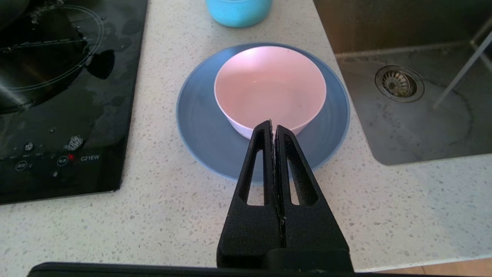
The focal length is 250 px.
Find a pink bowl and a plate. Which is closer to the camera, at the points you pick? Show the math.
Pink bowl: at (269, 87), depth: about 30.6 cm
Plate: at (200, 127), depth: about 26.9 cm
Comparison: 26.9 < 30.6
Closer to the camera: plate
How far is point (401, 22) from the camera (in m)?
0.563
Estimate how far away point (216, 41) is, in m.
0.359
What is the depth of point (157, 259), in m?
0.223
